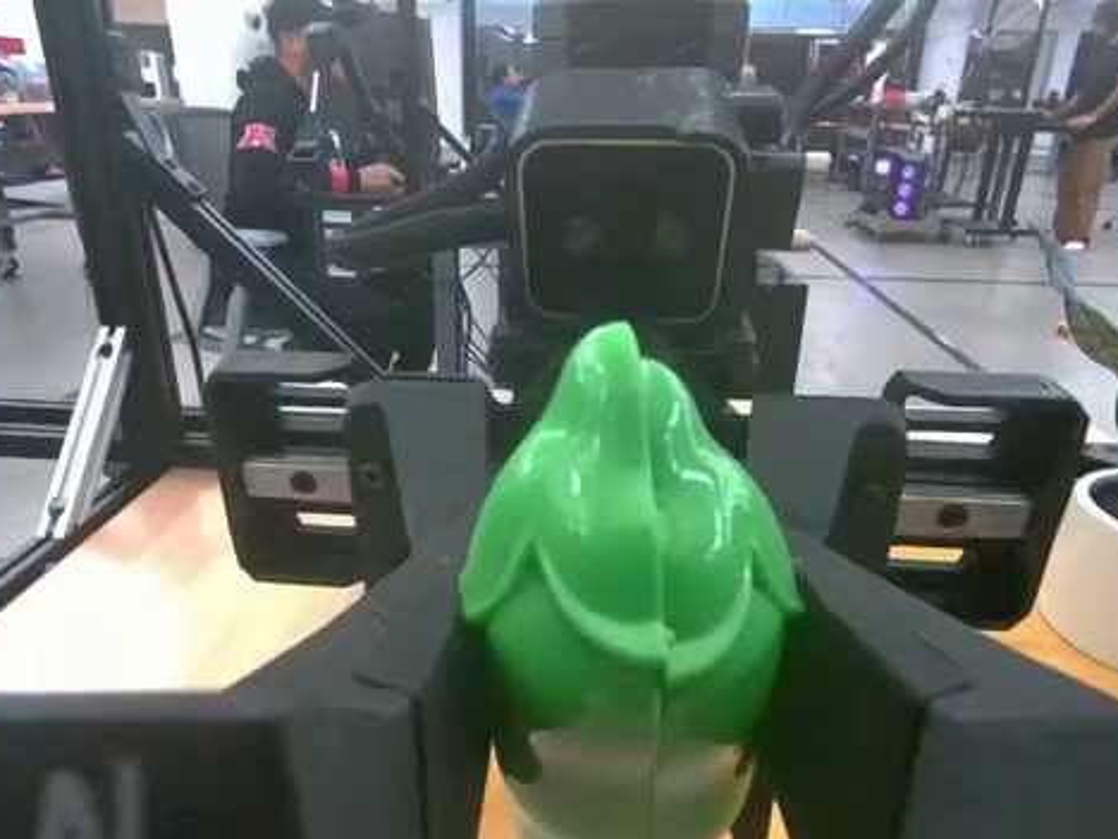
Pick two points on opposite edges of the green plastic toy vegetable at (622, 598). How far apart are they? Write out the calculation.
True span ≈ 3.2 cm
Edges: (485, 634), (788, 557)
Span in the image = √((788 − 485)² + (634 − 557)²) = 313 px
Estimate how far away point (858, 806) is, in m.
0.068
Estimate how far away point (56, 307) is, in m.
3.438
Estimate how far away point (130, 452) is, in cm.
56.9
